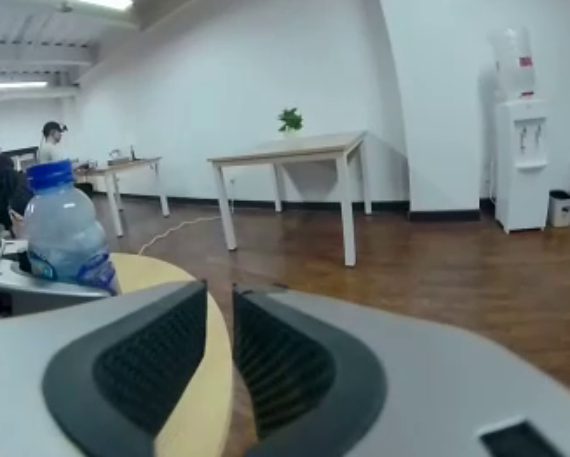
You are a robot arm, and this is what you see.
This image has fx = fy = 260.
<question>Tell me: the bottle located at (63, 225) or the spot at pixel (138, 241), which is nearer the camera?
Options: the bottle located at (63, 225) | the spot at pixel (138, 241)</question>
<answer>the bottle located at (63, 225)</answer>
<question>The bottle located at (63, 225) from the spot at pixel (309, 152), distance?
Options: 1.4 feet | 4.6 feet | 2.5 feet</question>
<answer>4.6 feet</answer>
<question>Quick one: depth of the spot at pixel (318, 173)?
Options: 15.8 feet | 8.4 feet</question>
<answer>8.4 feet</answer>
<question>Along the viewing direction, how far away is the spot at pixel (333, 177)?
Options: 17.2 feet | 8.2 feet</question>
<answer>8.2 feet</answer>
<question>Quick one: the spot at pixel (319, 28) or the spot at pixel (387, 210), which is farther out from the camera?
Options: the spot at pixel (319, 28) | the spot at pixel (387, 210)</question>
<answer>the spot at pixel (387, 210)</answer>
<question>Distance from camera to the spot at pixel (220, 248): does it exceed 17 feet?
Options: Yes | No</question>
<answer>No</answer>
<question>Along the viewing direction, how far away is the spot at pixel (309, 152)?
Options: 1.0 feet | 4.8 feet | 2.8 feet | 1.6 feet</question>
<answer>4.8 feet</answer>
